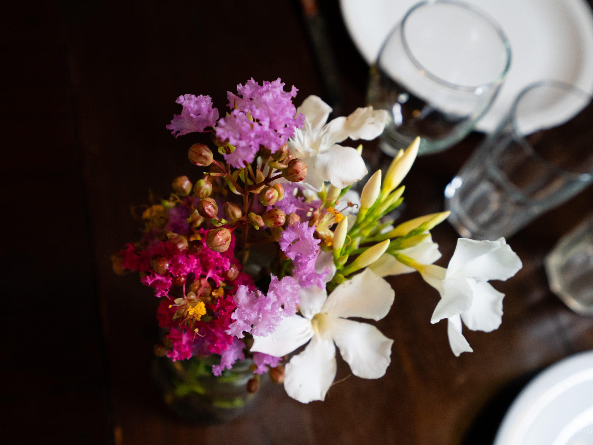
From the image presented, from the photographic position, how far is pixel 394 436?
450 mm

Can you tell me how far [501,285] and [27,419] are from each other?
49 cm

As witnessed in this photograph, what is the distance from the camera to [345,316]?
0.27 m

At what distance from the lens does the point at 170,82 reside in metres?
0.55

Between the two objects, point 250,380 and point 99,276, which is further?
point 99,276

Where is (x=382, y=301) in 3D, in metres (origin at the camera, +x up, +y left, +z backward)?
(-0.04, -0.05, -0.25)

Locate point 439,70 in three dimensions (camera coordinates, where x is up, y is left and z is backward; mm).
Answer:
(173, -163, -540)

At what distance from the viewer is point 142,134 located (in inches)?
20.5

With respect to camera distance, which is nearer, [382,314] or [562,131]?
[382,314]

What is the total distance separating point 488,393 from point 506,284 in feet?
0.42

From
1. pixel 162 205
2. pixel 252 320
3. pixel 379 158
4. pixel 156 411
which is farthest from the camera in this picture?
pixel 379 158

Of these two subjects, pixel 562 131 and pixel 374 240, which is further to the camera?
pixel 562 131

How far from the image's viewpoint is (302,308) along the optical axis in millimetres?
260

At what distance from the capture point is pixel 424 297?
0.51 metres

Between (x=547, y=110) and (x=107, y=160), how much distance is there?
1.72 feet

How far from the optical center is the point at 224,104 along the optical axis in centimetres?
28

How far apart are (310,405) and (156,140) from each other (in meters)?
0.32

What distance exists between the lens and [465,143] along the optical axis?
606 millimetres

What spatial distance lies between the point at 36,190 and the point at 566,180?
533 mm

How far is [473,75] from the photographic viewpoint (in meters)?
0.52

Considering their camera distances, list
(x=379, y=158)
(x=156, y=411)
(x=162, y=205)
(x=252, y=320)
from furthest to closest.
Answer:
(x=379, y=158) → (x=156, y=411) → (x=162, y=205) → (x=252, y=320)

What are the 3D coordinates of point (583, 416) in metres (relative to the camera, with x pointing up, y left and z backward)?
(-0.19, -0.28, -0.47)

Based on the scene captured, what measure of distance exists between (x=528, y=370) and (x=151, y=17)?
0.60m
